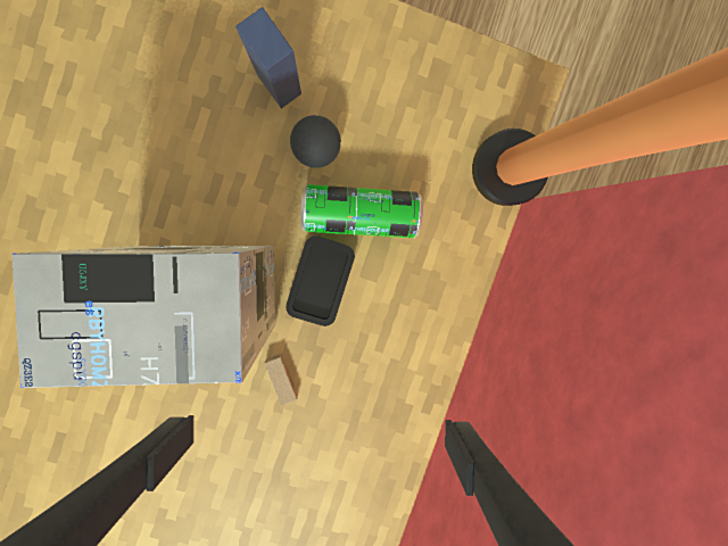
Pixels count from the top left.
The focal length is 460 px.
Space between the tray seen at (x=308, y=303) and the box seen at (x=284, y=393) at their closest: 5cm
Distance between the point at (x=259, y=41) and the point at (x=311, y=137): 11cm
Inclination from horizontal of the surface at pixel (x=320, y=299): 0 degrees
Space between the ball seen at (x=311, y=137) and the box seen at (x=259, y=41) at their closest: 3cm
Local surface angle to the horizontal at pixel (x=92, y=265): 0 degrees
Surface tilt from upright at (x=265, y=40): 90 degrees
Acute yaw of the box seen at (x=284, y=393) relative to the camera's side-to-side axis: 70 degrees
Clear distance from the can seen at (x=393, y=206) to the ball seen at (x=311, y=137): 2cm
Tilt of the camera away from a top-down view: 7 degrees
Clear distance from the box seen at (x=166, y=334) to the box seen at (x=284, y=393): 3cm
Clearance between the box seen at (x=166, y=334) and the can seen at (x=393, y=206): 4cm
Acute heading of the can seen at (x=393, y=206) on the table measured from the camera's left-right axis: 4 degrees
